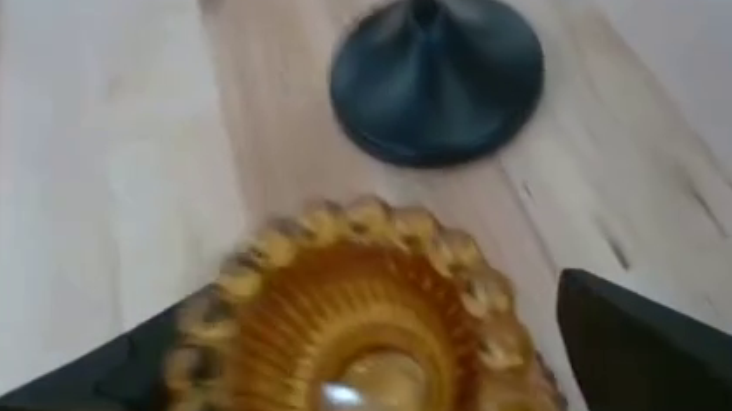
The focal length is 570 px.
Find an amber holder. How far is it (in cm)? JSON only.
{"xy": [361, 300], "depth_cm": 8.4}
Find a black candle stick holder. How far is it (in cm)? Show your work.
Location: (438, 67)
Edge pixels: (375, 11), (543, 65)
Size in pixels = √((543 − 375)² + (65 − 11)²) = 176 px
True size ≈ 5.5 cm
Depth = focal length × true size ÷ size in pixels = 570 × 5.5 ÷ 176 = 17.8 cm
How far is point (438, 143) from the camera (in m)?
0.163
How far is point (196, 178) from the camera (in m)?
0.185
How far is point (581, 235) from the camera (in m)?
0.151
